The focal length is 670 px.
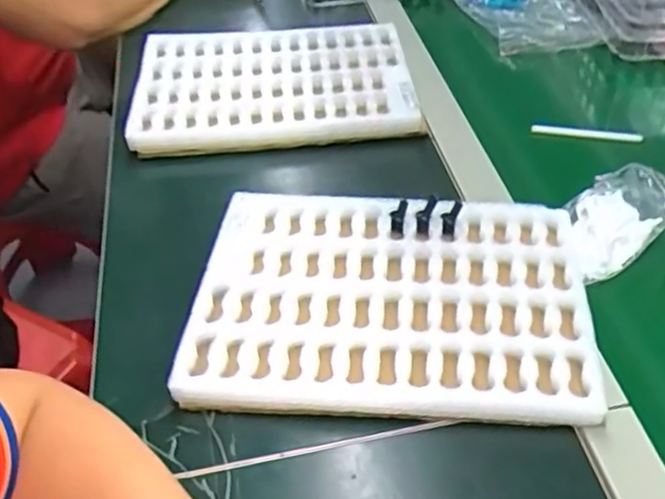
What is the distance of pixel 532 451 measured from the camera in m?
0.418

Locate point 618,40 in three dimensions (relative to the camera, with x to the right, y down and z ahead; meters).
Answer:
(0.324, -0.236, 0.745)

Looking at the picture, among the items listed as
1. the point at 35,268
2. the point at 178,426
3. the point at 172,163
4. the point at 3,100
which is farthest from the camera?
the point at 35,268

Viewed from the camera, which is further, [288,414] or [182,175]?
[182,175]

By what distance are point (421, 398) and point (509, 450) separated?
0.066 meters

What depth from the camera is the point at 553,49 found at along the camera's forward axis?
0.758 m

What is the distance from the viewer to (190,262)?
66.7 centimetres

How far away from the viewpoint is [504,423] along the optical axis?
0.420 metres

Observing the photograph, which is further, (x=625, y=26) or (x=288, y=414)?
(x=625, y=26)

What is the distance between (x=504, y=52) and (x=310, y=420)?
519 mm

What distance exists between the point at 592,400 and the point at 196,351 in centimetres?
25.4

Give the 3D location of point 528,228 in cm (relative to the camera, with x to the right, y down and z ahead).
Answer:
(15.6, -1.6, 52.6)

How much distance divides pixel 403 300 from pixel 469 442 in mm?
106

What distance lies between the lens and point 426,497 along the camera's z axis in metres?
0.393

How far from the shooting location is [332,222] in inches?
20.90

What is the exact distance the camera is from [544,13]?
0.800 meters

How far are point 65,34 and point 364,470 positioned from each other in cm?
55.9

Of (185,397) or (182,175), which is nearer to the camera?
(185,397)

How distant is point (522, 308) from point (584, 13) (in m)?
0.511

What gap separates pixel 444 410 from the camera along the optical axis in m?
0.417

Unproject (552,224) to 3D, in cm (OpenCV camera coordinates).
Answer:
(17.5, -2.0, 52.4)

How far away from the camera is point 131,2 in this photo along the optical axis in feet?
2.599

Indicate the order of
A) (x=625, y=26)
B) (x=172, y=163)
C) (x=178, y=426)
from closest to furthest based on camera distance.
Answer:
(x=178, y=426), (x=172, y=163), (x=625, y=26)
